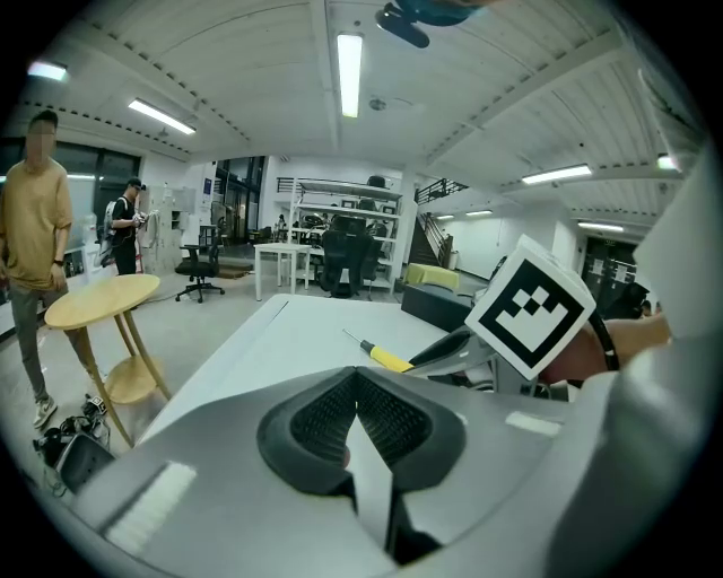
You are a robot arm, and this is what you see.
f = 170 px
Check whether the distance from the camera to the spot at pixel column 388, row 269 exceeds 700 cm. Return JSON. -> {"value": false}
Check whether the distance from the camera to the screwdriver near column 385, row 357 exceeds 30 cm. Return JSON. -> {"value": false}
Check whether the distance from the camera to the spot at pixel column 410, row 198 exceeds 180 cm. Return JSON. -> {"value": true}
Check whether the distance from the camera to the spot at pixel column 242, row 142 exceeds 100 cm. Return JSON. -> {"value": true}
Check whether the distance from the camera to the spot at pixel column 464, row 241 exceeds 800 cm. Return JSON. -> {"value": false}
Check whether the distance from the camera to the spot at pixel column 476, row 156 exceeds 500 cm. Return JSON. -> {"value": false}
